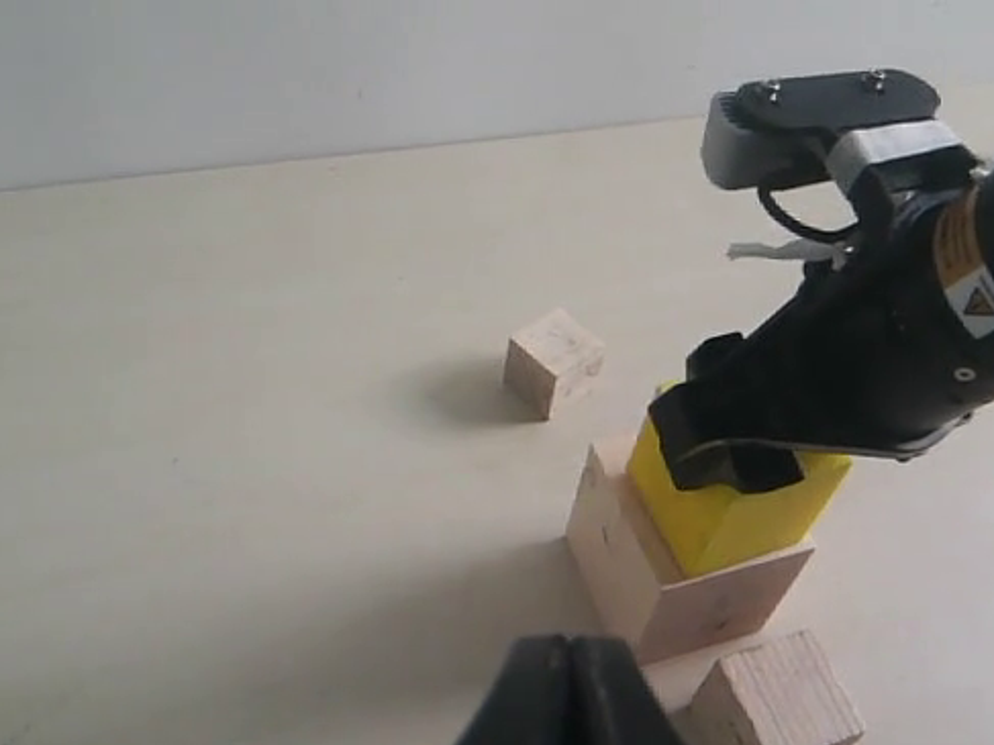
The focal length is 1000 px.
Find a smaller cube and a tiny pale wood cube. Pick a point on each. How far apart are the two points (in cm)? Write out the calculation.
Smaller cube: pixel (776, 713), depth ≈ 41.7 cm
Tiny pale wood cube: pixel (554, 364), depth ≈ 54.7 cm
Difference across the image ≈ 18.1 cm
Depth difference = 54.7 - 41.7 = 13.0 cm
Total distance = √(difference across the image² + depth difference²) = √(18.1² + 13.0²) = 22.3 cm
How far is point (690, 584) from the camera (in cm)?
43.1
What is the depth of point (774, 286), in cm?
67.6
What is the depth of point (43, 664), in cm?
44.1
